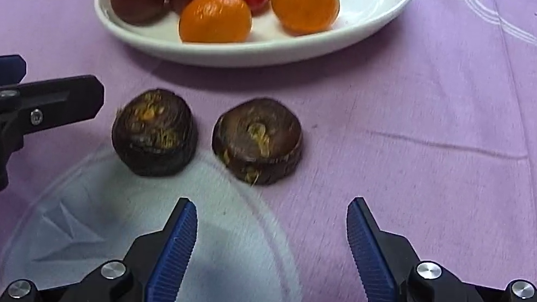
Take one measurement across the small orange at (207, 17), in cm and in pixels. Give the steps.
True size ≈ 4.0 cm
Endpoints: (180, 17), (251, 17)
Size in the image = 251 - 180 = 71 px
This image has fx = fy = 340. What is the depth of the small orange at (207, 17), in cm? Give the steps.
Depth = focal length * true size / size in the image = 340 * 4.0 / 71 = 19.2 cm
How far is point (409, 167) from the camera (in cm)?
15.8
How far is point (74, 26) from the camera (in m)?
0.25
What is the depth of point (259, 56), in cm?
17.0
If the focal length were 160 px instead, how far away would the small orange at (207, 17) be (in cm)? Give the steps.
Depth = focal length * true size / size in the image = 160 * 4.0 / 71 = 9.0 cm
